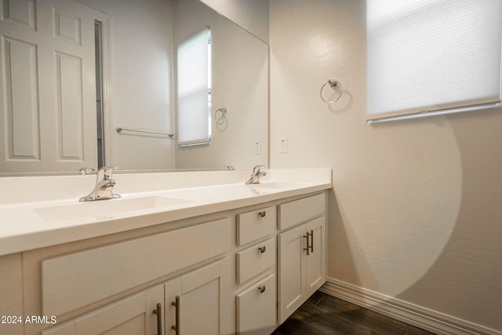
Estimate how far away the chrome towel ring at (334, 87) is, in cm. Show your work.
Edges: (330, 79), (330, 104)
Real size ≈ 16.5 cm
Apparent size = 104 - 79 = 25 px
Focal length ≈ 240 px
Depth = focal length · real size / apparent size = 240 · 16.5 / 25 = 158.4 cm
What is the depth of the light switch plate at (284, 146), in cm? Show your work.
Edges: (283, 138), (283, 153)
Real size ≈ 12.3 cm
Apparent size = 153 - 138 = 15 px
Depth = focal length · real size / apparent size = 240 · 12.3 / 15 = 196.8 cm
